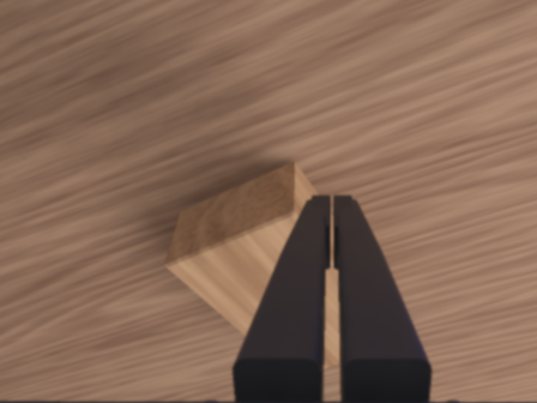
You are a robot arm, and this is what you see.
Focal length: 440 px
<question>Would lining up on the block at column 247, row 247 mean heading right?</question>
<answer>no</answer>
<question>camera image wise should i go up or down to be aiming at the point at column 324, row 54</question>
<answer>up</answer>
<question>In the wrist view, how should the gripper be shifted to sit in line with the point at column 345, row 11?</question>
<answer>0.5 centimetres to the right; 6.7 centimetres up</answer>
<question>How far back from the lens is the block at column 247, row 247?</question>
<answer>17.9 centimetres</answer>
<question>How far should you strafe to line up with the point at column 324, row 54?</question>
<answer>0.3 centimetres to the left</answer>
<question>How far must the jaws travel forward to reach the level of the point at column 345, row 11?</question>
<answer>2.6 centimetres</answer>
